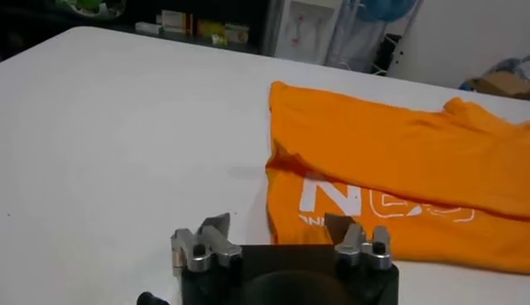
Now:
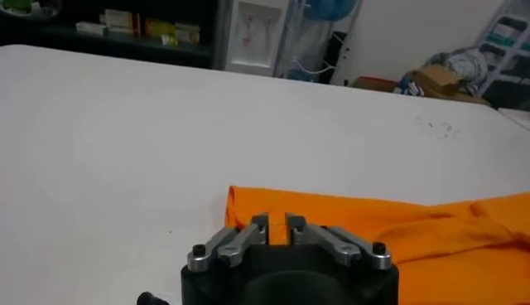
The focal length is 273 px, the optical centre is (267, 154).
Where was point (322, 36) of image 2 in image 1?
[374, 38]
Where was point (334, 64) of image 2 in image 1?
[385, 68]
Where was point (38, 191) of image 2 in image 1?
[95, 157]
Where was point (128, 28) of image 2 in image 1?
[181, 28]
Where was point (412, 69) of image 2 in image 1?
[473, 76]
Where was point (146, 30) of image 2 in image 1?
[198, 30]
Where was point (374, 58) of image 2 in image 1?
[430, 63]
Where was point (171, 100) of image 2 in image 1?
[229, 82]
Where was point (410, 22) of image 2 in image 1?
[474, 25]
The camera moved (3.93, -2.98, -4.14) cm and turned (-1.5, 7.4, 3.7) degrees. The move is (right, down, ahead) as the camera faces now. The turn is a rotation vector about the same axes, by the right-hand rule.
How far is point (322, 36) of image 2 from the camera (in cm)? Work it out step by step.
Same point in image 1: (374, 38)
Lens distortion: small
Without the rotation = (374, 38) rotated by (1.5, -7.4, -3.7) degrees = (328, 29)
Parallax in y = 29 − 36 = -7 px, too small to triangulate
Depth ≈ 197.0 cm
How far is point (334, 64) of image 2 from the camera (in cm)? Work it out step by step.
Same point in image 1: (385, 68)
Lens distortion: small
Without the rotation = (385, 68) rotated by (1.5, -7.4, -3.7) degrees = (340, 58)
Parallax in x = 340 − 334 = 6 px, too small to triangulate
Depth ≈ 185.0 cm
